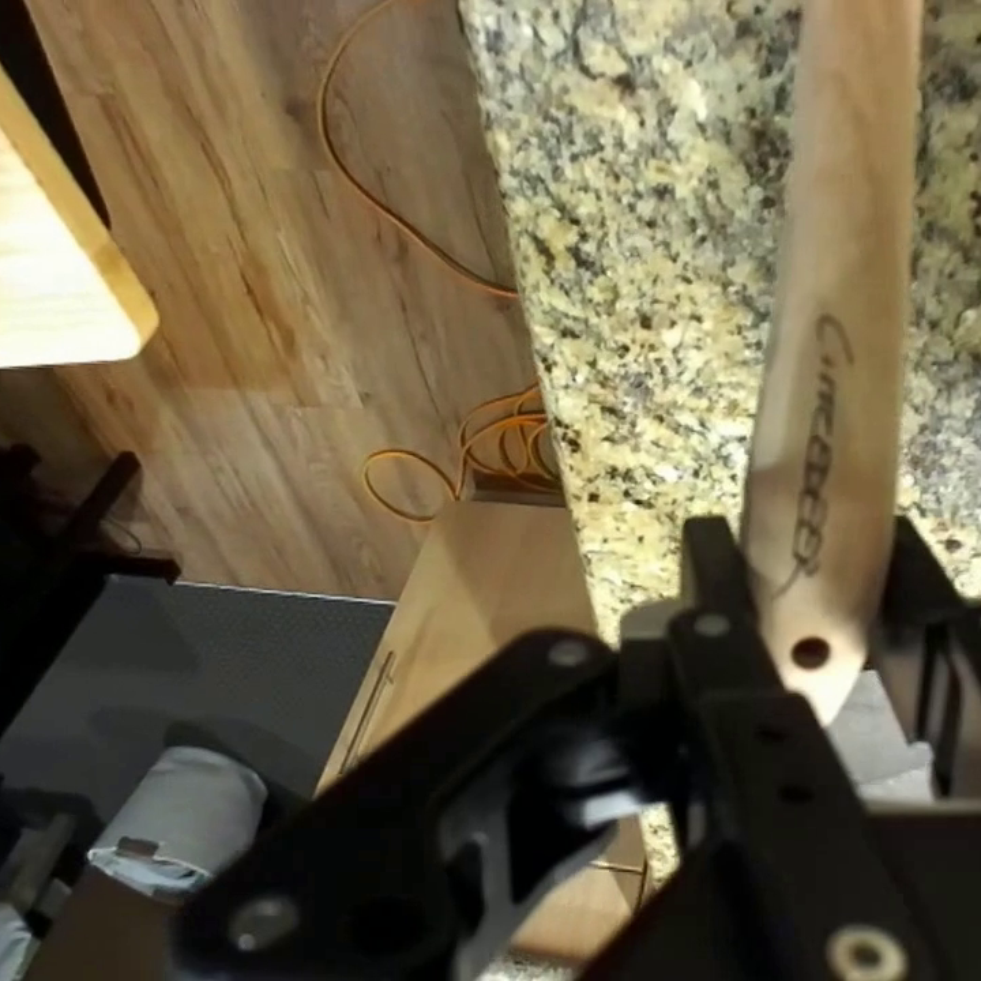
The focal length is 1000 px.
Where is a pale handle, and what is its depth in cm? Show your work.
Position in the image: (837, 312)
Edges: (768, 352), (904, 365)
Size in the image = sqrt((904 - 768)^2 + (365 - 352)^2) = 137 px
Real size ≈ 2.0 cm
Depth = focal length * real size / size in the image = 1000 * 2.0 / 137 = 14.6 cm
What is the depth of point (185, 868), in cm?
288.5
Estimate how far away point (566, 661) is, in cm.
11.7
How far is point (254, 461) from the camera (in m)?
1.98
